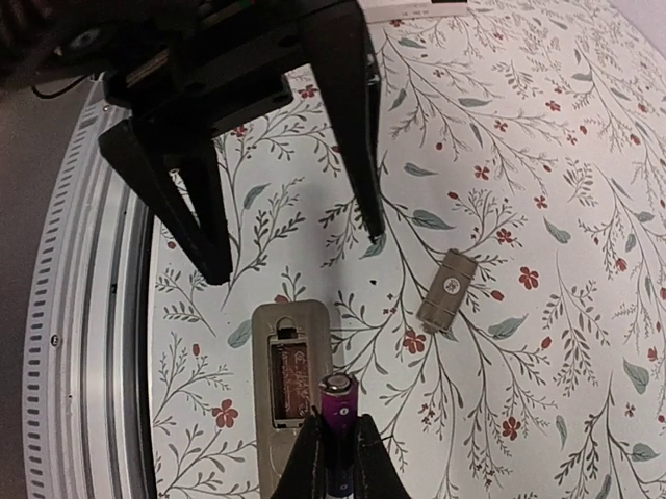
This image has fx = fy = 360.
Operator: Is point 417,434 or point 472,177 the nearer one?
Robot: point 417,434
Operator: Need depth of point 640,217 from the camera. Use centimetres. A rough figure will do.
Robot: 24
Operator: Compare the depth of point 90,41 and point 505,129. Which is farther?
Robot: point 505,129
